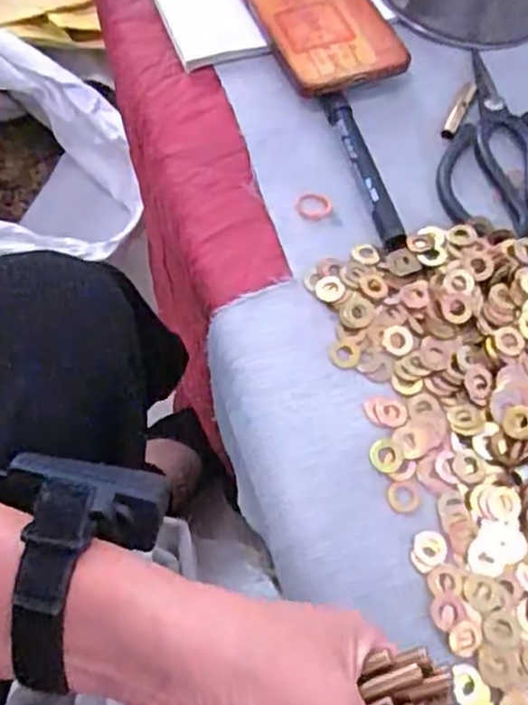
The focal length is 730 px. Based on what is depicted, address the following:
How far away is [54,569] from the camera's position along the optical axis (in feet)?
0.894

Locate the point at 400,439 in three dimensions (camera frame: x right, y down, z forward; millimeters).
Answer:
(69, 43, 368)

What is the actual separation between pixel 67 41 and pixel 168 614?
0.729 meters

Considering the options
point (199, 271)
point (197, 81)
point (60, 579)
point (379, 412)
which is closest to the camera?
point (60, 579)

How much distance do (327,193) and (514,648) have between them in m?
0.261

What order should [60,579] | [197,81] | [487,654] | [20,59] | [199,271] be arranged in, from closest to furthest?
[60,579]
[487,654]
[199,271]
[197,81]
[20,59]

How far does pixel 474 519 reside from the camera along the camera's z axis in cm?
35.6

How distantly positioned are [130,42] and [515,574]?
39.6cm

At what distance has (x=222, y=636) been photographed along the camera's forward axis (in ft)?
0.849

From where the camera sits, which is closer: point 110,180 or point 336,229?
point 336,229

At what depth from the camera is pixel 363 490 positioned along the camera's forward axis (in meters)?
0.357

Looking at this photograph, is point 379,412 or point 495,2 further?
point 495,2

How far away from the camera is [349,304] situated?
1.320 ft

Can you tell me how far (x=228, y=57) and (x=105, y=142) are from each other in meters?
0.265

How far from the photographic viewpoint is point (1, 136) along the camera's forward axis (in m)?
0.903

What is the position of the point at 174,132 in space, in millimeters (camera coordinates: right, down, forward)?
(-57, -138, 452)

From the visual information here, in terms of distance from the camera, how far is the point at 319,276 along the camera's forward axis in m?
0.411

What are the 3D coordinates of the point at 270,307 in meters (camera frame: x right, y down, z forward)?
(0.003, -0.025, 0.398)

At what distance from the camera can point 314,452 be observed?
0.361 metres

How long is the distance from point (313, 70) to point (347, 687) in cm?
34.7

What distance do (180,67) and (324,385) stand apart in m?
0.235

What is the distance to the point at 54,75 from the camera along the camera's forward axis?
0.669 m

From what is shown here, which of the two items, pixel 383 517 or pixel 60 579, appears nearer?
pixel 60 579
